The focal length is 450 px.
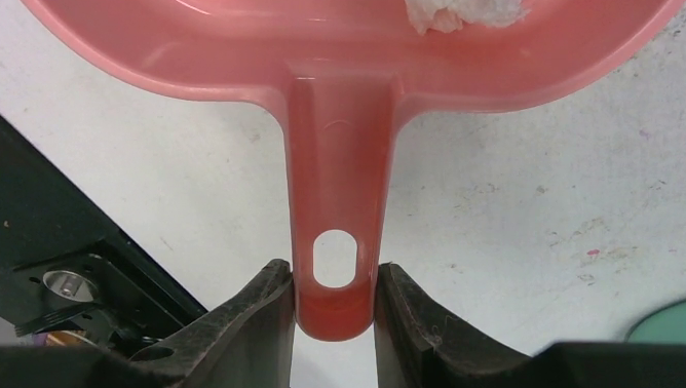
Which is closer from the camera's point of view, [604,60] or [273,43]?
[604,60]

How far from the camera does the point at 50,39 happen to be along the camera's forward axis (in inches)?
6.11

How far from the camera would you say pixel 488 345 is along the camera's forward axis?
7.6 cm

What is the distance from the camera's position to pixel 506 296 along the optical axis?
240 mm

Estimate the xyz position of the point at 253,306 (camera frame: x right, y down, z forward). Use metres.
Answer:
(-0.020, 0.025, 0.097)

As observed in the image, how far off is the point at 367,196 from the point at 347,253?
10.4cm

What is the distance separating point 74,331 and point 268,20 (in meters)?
0.272

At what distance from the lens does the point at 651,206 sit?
0.624 feet

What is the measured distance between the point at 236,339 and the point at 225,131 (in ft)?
0.377

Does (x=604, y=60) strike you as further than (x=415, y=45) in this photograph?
No

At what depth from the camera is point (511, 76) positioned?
0.352 feet

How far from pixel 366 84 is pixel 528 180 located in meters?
0.107

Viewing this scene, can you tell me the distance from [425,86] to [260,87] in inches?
1.54

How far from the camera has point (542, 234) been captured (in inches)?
8.13

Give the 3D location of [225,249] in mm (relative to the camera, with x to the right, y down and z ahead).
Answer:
(-61, 29, 229)

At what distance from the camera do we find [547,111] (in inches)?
6.38

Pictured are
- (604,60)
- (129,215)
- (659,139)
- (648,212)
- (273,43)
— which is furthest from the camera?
(129,215)

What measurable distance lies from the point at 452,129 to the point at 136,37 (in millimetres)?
111

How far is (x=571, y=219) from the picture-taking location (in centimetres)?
19.8

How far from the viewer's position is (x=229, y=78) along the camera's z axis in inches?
4.17

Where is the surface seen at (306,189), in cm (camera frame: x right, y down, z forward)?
(-0.9, -0.1, 11.6)

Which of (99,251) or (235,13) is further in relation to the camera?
(99,251)

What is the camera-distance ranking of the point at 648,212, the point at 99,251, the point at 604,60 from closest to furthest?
the point at 604,60
the point at 648,212
the point at 99,251
